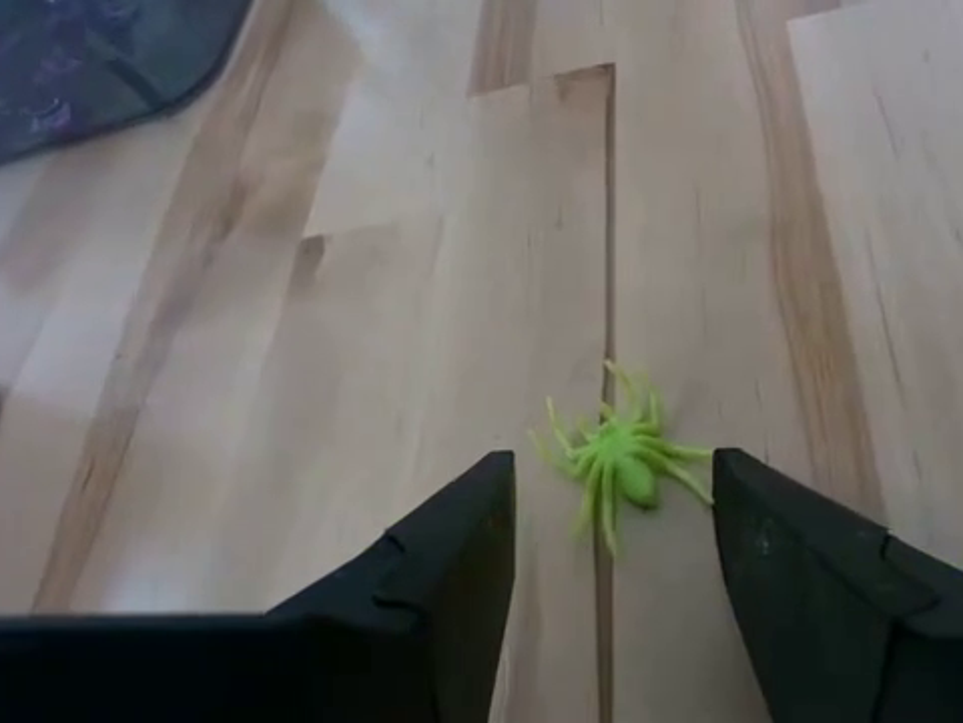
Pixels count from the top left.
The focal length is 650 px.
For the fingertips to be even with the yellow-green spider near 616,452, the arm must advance 0.01m.
